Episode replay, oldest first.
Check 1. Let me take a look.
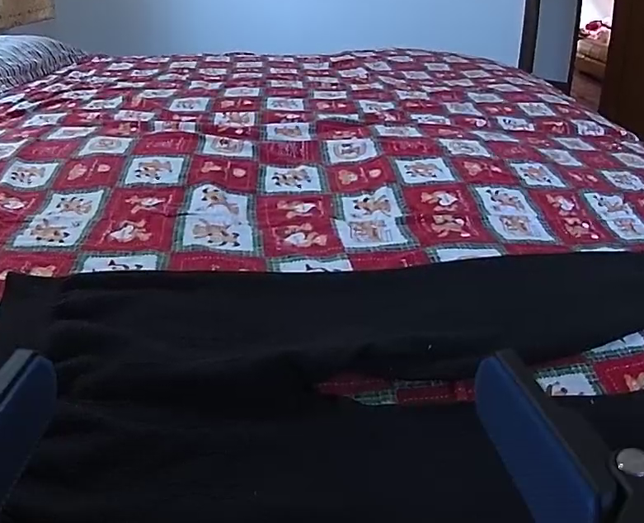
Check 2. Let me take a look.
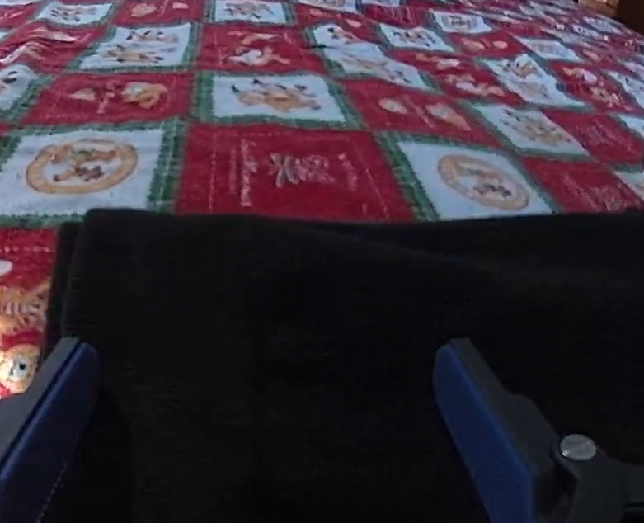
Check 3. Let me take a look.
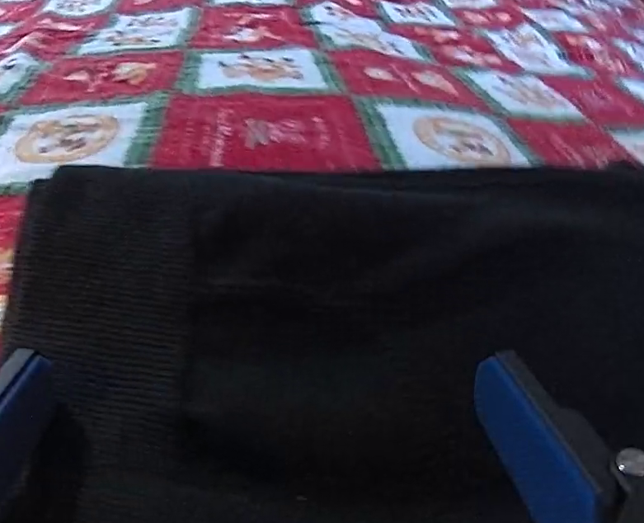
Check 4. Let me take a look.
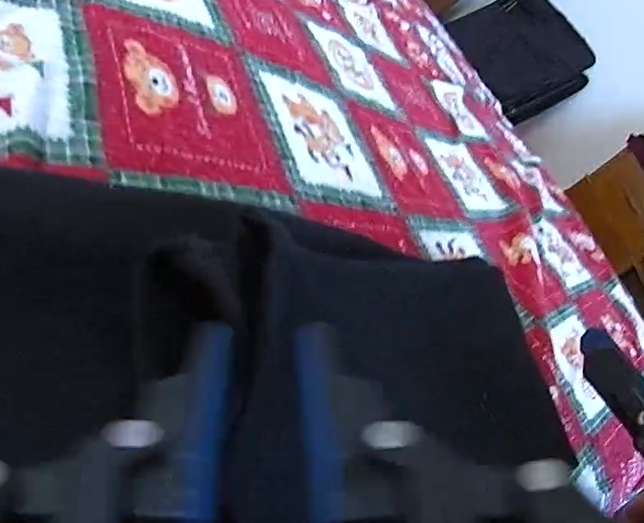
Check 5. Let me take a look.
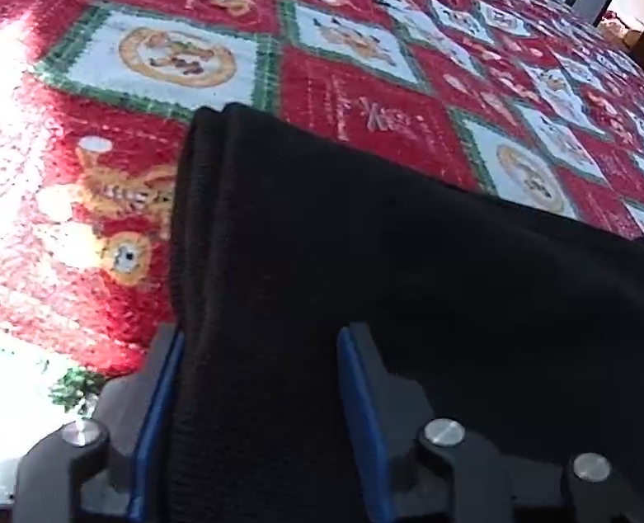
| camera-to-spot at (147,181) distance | 147 millimetres |
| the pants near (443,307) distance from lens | 145 millimetres |
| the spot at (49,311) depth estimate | 113 millimetres |
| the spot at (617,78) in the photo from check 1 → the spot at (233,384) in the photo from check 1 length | 3314 millimetres |
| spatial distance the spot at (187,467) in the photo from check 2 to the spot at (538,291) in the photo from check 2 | 112 millimetres |
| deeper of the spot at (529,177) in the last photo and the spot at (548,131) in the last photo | the spot at (548,131) in the last photo |
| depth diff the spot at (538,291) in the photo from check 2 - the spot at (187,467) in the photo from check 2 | 43 millimetres |
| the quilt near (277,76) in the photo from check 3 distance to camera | 288 millimetres |
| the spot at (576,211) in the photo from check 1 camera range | 654 millimetres |
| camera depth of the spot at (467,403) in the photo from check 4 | 220 millimetres |
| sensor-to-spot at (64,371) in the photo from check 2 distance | 91 millimetres |
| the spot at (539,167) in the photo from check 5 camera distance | 286 millimetres |
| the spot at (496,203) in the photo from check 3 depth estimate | 173 millimetres |
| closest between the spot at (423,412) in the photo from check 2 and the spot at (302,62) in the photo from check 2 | the spot at (423,412) in the photo from check 2 |
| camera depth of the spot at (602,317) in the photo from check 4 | 426 millimetres |
